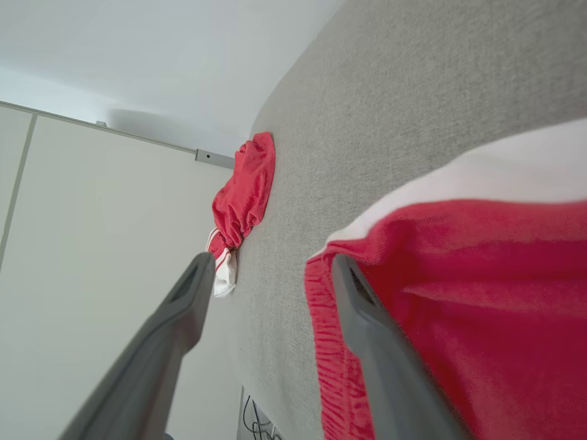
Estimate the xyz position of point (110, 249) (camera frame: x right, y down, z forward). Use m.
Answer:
(-0.557, 0.089, 0.879)

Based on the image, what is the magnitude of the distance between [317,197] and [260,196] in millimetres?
123

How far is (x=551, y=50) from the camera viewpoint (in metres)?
0.114

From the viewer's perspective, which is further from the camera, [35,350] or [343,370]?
[35,350]

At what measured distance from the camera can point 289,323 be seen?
26.8 centimetres

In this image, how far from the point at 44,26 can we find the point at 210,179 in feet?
1.949

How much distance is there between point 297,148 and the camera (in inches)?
12.24

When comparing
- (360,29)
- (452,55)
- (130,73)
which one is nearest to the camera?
(452,55)

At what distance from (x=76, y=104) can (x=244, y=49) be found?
68.7 cm

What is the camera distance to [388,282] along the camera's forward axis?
116mm

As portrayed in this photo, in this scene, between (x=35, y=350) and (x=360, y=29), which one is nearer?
(x=360, y=29)

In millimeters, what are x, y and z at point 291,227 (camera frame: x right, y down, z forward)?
(-2, 8, 285)

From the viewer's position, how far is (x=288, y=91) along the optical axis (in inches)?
15.69

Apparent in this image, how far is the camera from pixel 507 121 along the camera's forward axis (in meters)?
0.125

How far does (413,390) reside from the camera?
6.3cm

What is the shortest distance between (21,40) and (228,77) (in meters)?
0.531

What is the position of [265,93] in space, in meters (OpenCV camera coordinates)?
(-0.083, -0.364, 0.856)

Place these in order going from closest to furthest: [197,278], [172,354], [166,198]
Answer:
[172,354]
[197,278]
[166,198]

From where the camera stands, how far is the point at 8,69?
2.648ft

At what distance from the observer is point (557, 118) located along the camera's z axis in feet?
0.358

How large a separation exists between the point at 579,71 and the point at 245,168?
0.315m

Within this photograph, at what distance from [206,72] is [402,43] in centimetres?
72.1

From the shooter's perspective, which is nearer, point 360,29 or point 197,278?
point 197,278
